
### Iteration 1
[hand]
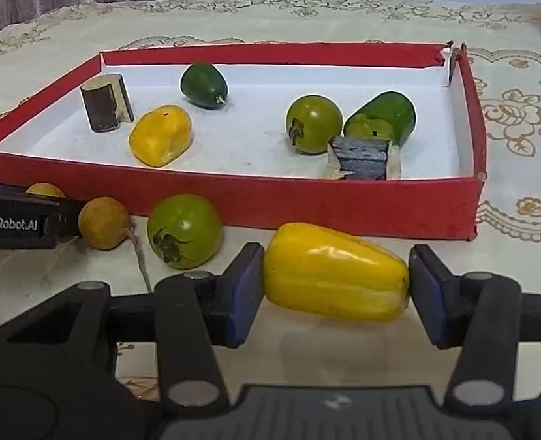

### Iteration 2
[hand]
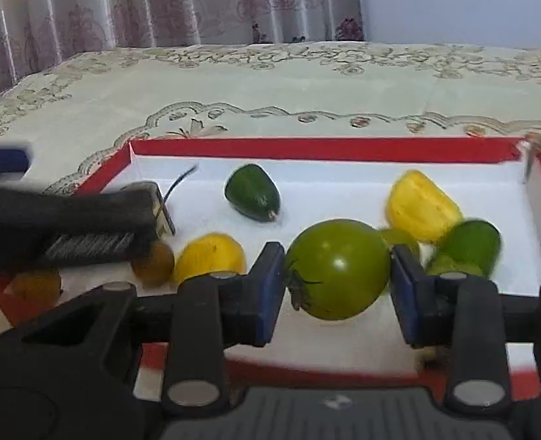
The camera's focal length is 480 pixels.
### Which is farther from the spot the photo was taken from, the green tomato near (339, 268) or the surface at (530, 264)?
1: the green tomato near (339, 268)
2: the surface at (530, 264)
2

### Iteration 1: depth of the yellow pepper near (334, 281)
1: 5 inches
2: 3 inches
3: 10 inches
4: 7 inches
1

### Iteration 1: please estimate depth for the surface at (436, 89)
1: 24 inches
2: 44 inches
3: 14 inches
3

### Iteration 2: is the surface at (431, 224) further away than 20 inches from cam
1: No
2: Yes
1

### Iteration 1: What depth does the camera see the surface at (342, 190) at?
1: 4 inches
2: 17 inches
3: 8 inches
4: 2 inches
3

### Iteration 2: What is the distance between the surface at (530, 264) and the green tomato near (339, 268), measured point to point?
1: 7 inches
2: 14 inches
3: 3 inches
1

